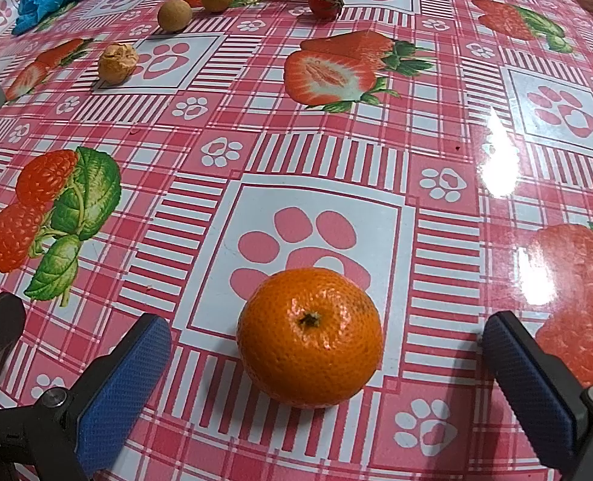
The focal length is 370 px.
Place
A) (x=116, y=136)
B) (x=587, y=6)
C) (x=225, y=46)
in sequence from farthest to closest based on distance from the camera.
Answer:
(x=587, y=6)
(x=225, y=46)
(x=116, y=136)

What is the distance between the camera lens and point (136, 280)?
0.430 feet

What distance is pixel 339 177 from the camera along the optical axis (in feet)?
0.487

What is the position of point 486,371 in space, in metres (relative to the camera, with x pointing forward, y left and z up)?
(0.103, -0.060, -0.044)

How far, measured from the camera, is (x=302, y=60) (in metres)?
0.197

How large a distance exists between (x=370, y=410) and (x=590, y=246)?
0.373ft

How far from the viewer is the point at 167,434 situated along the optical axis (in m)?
0.102

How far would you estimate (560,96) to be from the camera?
172 mm

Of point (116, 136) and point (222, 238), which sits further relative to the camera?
point (116, 136)

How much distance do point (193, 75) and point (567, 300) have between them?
0.221m

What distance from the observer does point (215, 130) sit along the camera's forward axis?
170 millimetres

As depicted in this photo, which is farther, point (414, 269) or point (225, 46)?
point (225, 46)

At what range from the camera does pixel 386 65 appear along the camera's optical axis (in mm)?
189

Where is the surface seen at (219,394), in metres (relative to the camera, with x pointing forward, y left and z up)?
(0.108, 0.024, -0.048)

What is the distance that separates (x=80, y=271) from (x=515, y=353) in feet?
0.512

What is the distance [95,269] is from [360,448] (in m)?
0.117

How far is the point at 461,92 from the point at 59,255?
214 millimetres

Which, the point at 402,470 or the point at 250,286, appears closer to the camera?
the point at 402,470

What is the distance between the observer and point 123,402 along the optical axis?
8.1 cm

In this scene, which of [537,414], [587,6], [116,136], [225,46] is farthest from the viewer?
[587,6]

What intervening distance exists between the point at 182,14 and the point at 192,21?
0.073ft

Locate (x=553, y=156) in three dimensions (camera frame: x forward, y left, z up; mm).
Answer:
(148, -126, 39)

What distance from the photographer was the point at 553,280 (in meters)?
0.116
